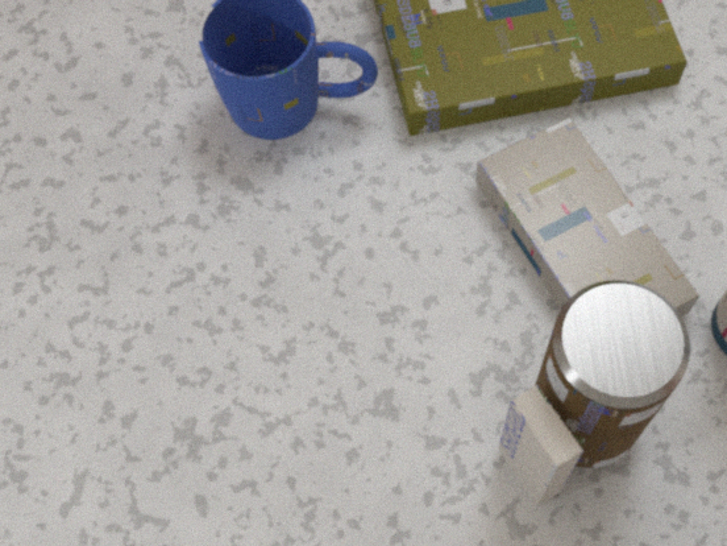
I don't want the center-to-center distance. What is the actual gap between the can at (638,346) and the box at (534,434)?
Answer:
0.6 centimetres.
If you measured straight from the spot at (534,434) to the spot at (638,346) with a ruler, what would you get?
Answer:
6.7 centimetres.
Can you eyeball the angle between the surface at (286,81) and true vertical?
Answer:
1 degree.
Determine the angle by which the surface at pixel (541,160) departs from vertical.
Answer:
90 degrees.
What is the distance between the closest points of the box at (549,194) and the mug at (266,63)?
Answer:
8.5 centimetres.
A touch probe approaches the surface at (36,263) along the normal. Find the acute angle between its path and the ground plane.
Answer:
90 degrees.
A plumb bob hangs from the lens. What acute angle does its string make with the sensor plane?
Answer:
64 degrees.
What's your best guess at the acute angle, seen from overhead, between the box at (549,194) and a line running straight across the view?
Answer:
62 degrees.
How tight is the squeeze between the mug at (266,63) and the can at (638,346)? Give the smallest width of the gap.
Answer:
21.4 centimetres.
